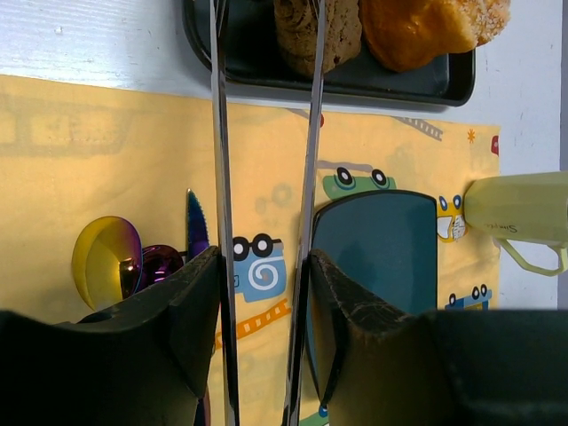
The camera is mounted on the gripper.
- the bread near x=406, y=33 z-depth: 295 mm.
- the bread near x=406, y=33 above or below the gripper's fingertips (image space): Above.
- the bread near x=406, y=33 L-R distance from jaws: 114 mm right.
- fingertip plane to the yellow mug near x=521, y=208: 166 mm.
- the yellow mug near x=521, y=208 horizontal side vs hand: Right.
